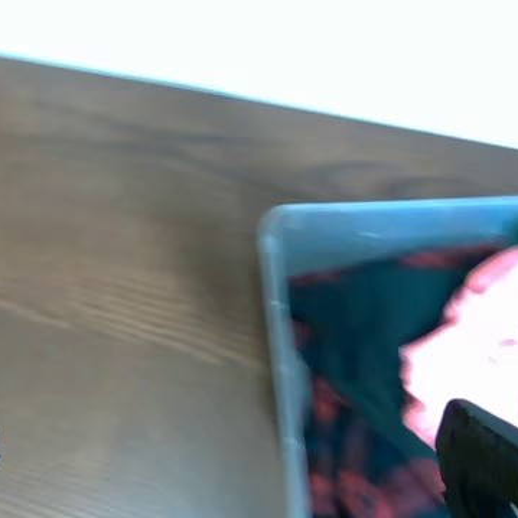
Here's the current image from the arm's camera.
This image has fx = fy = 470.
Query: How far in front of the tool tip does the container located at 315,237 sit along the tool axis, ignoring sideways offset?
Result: 0.317 m.
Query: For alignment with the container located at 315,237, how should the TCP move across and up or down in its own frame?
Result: 0.099 m to the right, 0.096 m down.
